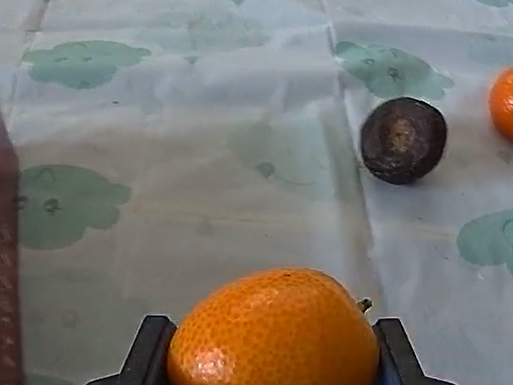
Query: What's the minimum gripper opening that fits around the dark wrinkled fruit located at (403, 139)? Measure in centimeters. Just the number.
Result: 3.7
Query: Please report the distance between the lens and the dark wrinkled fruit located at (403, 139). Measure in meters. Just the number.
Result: 0.237
